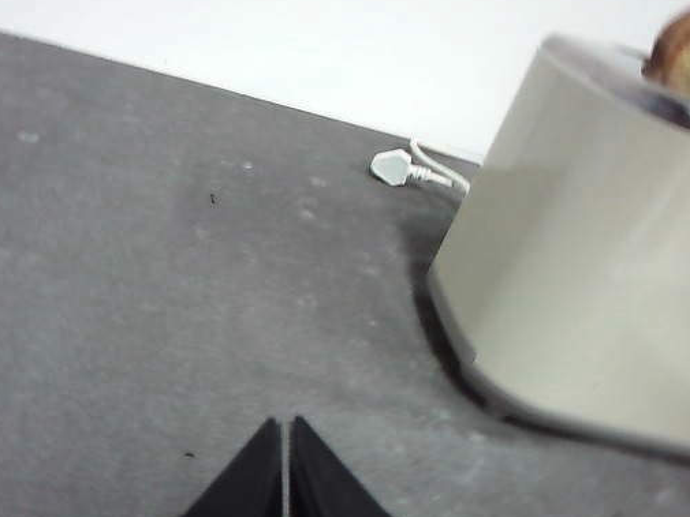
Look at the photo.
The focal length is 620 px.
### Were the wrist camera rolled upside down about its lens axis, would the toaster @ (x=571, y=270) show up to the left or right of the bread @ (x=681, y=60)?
Right

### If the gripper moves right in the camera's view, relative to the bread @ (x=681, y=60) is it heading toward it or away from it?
Toward it

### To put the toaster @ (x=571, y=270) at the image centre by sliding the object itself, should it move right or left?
Left

